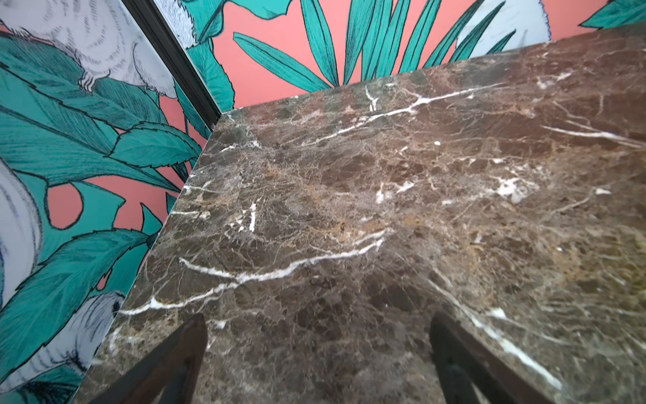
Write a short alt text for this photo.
An empty veined marble surface beside a bold leafy wall pattern.
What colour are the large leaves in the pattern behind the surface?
Teal green
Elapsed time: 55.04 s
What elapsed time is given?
55.04 s
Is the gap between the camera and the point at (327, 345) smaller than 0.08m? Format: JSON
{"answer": false}
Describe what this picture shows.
A bare brown marble surface with white veins sits against walls patterned with leaves and animal-like drawings, with two dark gripper fingers at the bottom edge.
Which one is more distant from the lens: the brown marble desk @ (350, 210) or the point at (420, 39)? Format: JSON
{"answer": "point at (420, 39)"}
